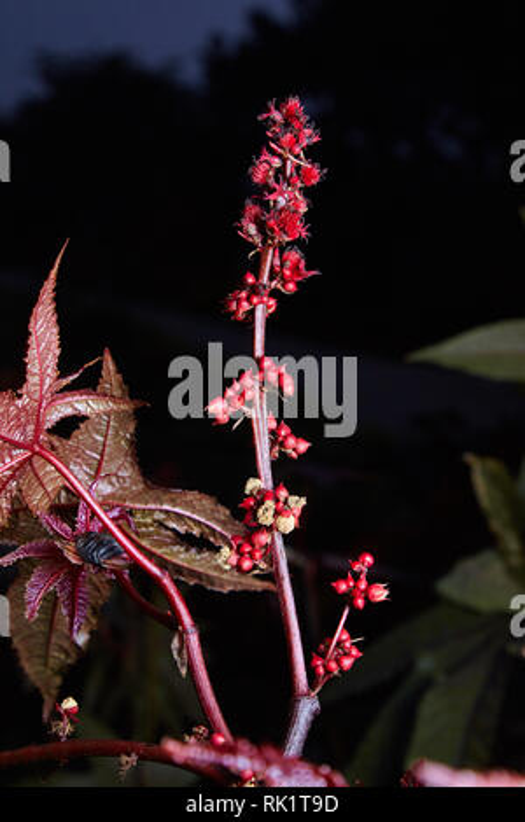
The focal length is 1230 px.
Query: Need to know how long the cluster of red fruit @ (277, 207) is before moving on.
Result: about 95 millimeters
